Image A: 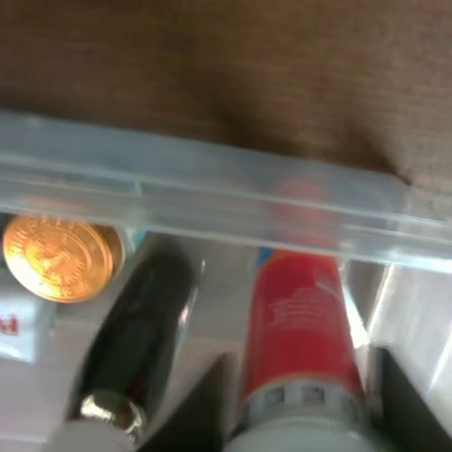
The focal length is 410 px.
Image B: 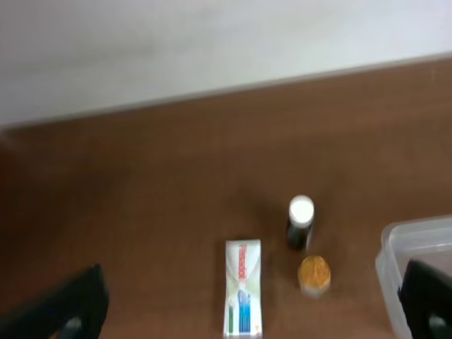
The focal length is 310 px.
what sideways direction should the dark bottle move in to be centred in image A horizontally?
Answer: right
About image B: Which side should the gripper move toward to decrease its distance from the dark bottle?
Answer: right
